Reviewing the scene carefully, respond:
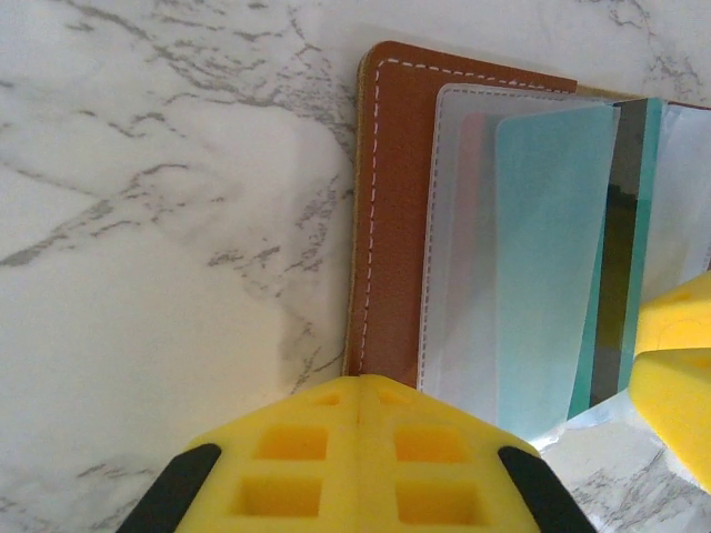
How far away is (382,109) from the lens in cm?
8.0

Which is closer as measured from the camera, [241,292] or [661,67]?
[241,292]

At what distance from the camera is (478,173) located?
0.303 ft

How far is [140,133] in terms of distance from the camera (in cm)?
6.3

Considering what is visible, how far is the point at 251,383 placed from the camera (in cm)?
8.3

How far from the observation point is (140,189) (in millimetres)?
65

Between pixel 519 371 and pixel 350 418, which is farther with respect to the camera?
pixel 519 371

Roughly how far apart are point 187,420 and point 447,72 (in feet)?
0.267

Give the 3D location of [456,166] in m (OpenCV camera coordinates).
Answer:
(0.021, -0.020, 0.090)

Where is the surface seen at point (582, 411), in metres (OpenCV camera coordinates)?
(0.068, 0.044, 0.129)

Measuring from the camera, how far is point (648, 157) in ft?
0.364

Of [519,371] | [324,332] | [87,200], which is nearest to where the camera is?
[87,200]

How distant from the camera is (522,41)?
0.096 m

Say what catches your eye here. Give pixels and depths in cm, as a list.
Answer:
- card holder (389, 200): 8.5 cm

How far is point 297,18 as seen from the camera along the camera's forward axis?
2.78 inches

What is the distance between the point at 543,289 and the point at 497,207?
1.07 inches

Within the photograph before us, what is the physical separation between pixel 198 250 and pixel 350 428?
38 millimetres
